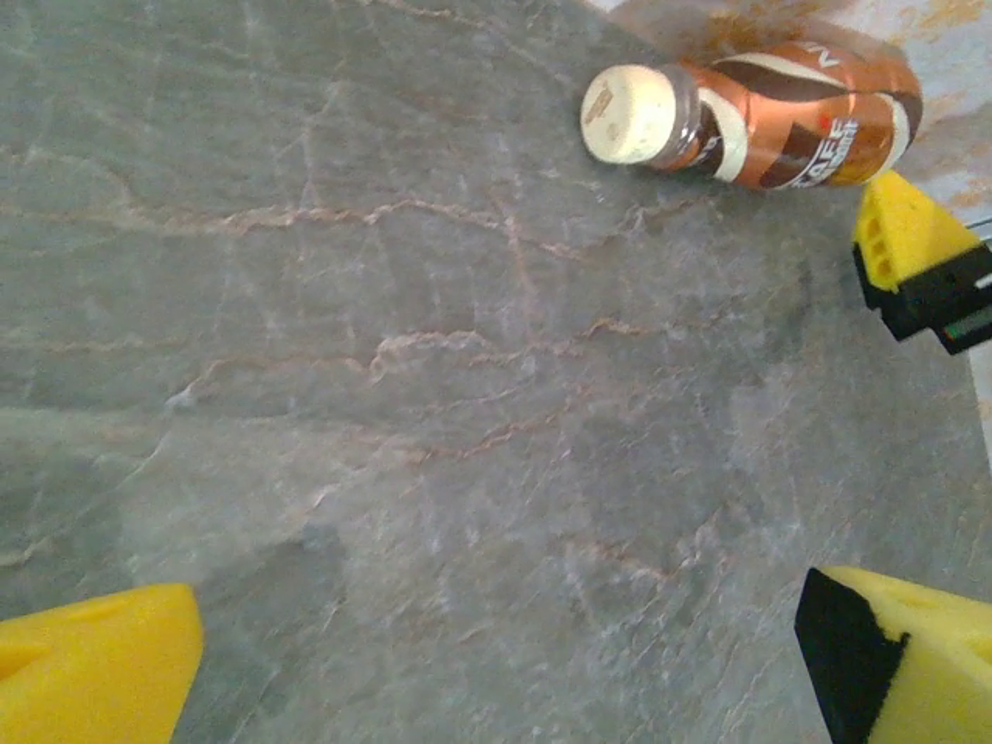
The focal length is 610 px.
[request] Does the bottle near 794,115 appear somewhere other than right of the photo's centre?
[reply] no
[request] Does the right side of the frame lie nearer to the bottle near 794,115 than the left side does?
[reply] yes
